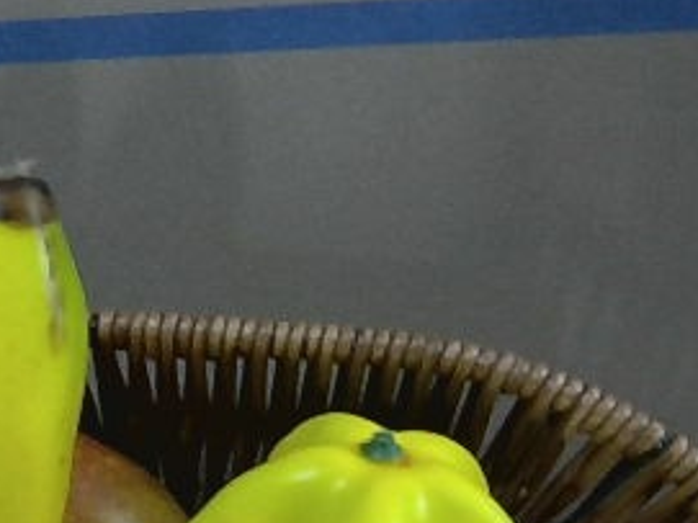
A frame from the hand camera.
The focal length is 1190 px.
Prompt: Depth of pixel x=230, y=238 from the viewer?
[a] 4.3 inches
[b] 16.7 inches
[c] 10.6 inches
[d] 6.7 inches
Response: [c] 10.6 inches

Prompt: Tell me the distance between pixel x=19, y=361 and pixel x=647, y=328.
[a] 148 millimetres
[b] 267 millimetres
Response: [a] 148 millimetres

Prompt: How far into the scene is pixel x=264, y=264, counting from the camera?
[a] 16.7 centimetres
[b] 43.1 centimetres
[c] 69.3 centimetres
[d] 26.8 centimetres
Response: [d] 26.8 centimetres

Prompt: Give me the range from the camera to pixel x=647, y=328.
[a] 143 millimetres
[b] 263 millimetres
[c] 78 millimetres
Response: [b] 263 millimetres

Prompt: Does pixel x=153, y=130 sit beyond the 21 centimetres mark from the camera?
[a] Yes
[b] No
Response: [a] Yes

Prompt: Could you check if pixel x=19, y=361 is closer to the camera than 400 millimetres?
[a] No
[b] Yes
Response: [b] Yes

